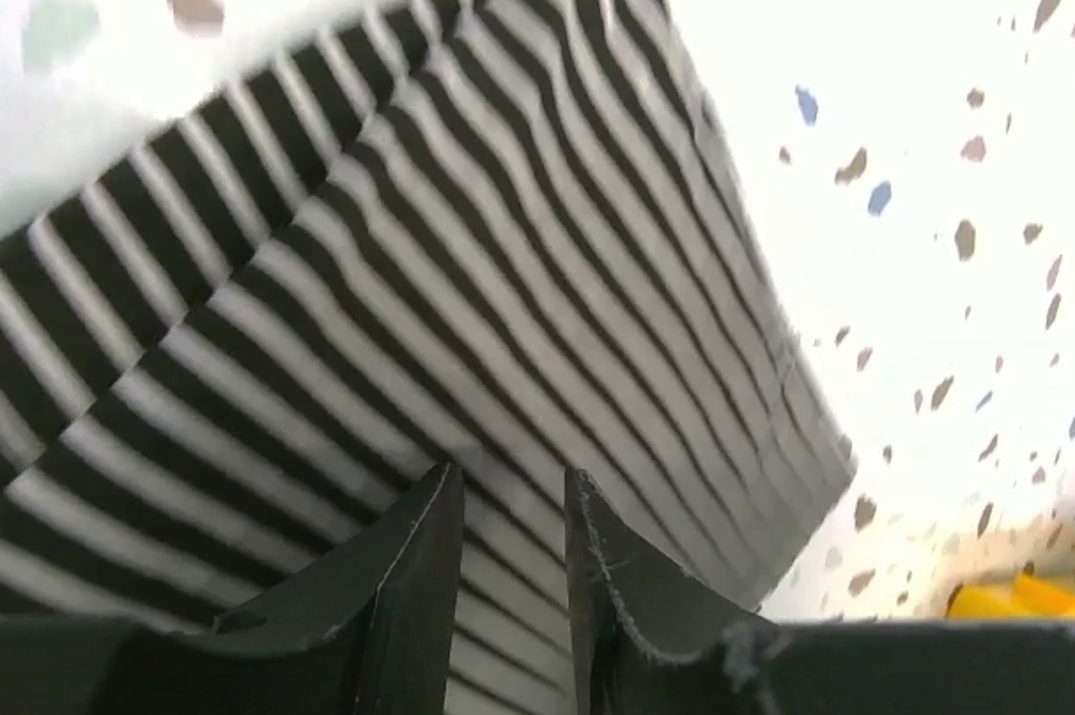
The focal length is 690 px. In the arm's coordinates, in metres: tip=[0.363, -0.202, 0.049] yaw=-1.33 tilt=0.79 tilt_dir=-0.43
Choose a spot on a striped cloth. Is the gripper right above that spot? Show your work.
Striped cloth: pixel (454, 236)
Going straight down, the gripper lands at: (457, 442)
Error right in the picture: about -0.001 m
Error up in the picture: about 0.051 m
Picture right, in the arm's axes = (cos(yaw), sin(yaw)) = (cos(-1.33), sin(-1.33)) = (0.238, -0.971)
Picture up, in the arm's axes = (-sin(yaw), cos(yaw)) = (0.971, 0.238)
Move = error right * picture right + error up * picture up = -0.001 * (0.238, -0.971) + 0.051 * (0.971, 0.238) = (0.049, 0.013) m
Goal = tip + move = (0.363, -0.202) + (0.049, 0.013) = (0.412, -0.189) m
Length of the move = sqrt(0.049^2 + 0.013^2) = 0.051 m
Lined up (within 0.02 m)? 0.051 >= 0.02, so no
